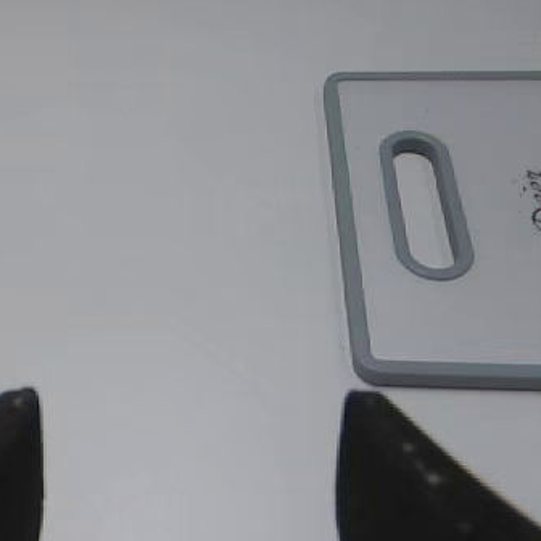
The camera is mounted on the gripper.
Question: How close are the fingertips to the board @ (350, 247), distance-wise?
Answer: 329 millimeters.

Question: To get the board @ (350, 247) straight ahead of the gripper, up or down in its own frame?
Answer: Down.

